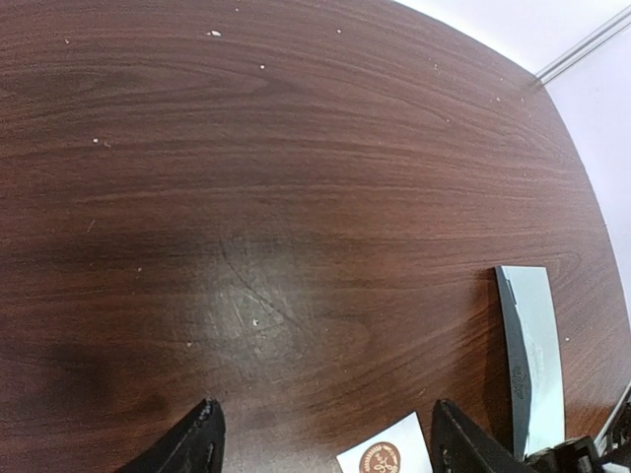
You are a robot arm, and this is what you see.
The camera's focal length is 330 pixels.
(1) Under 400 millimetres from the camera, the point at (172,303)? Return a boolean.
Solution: true
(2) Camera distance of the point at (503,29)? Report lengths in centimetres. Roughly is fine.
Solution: Close to 50 centimetres.
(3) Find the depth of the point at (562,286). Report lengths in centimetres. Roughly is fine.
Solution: The camera is 35 centimetres from the point at (562,286).
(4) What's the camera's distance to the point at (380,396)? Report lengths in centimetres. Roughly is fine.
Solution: 20 centimetres or so.
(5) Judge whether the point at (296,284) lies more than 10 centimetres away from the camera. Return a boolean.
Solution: true
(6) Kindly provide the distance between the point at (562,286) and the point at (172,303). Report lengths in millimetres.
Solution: 435 millimetres or so.
